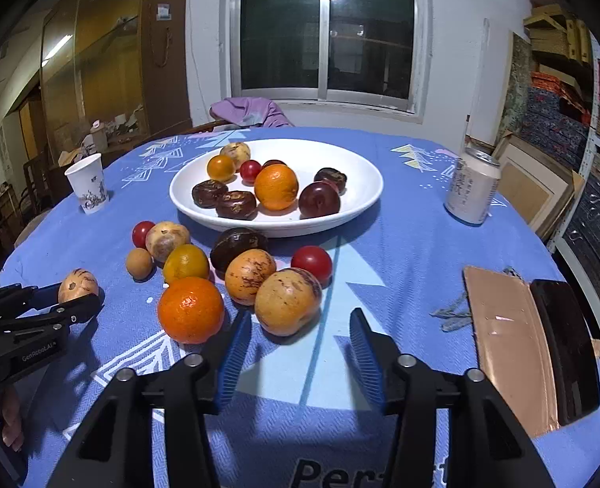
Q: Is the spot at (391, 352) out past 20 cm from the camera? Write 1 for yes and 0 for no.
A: 0
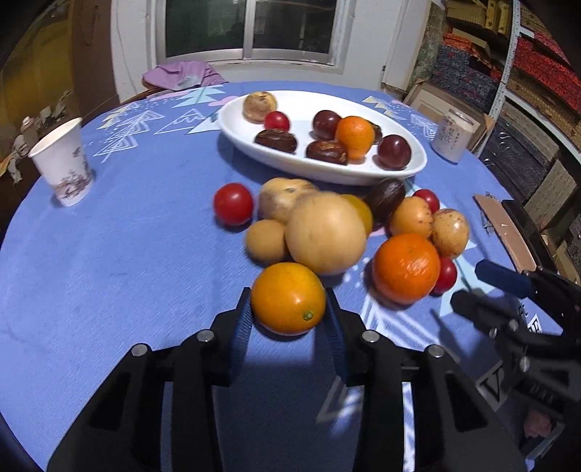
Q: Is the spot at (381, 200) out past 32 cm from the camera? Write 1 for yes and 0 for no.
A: 0
